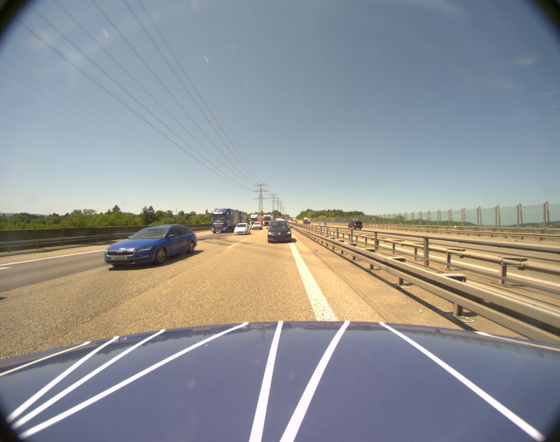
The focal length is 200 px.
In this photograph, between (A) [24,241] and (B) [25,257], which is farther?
(A) [24,241]

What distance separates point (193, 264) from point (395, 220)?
43.6m

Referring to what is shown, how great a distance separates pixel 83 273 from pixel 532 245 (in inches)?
1108

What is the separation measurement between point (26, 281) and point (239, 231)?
18.4 meters

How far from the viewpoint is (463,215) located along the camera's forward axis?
26063 mm

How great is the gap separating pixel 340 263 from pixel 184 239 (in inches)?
286

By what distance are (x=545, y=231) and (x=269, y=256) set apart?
84.4 feet

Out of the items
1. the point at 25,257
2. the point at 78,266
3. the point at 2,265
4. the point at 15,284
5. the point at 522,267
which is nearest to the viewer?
the point at 522,267

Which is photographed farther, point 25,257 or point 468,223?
point 468,223

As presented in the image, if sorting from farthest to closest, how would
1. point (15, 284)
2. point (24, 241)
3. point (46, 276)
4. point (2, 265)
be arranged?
point (24, 241)
point (2, 265)
point (46, 276)
point (15, 284)

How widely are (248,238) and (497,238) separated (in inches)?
1035

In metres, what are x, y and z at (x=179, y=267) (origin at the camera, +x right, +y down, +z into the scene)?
(-3.91, 1.72, 7.60)

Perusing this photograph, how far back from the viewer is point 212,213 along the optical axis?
99.3ft

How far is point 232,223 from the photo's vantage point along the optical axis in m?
33.4

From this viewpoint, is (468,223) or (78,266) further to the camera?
(468,223)

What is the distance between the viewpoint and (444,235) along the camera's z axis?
26733 mm

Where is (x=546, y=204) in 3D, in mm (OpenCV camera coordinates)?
(23962, -1723, 17775)

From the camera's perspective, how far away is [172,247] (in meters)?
8.44

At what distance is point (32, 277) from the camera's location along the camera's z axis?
661 cm

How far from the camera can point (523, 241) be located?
18.0 metres

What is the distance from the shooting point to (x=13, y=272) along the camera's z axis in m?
7.57

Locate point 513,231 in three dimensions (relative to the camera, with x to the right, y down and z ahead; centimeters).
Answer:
(2394, 88, 2024)

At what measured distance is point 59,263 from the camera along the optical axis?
29.8 ft
